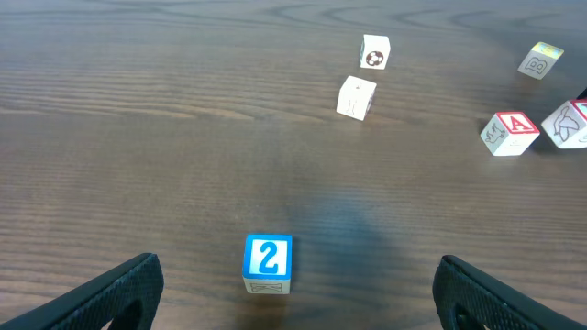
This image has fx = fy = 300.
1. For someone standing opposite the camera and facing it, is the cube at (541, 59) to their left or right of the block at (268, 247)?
left
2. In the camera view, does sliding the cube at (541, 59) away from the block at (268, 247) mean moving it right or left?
right
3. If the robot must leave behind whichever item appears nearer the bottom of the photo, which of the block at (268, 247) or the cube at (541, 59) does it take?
the cube
